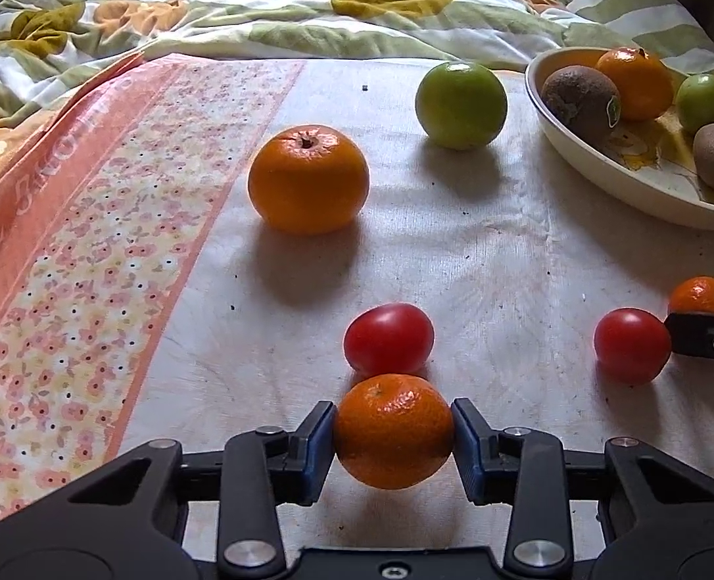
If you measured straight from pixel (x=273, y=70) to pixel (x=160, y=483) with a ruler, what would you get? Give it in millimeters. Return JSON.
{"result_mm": 363}

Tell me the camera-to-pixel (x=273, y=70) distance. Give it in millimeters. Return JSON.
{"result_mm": 371}

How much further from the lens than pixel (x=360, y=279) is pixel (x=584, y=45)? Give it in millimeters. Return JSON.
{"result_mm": 516}

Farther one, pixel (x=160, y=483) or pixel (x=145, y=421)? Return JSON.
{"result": "pixel (x=145, y=421)"}

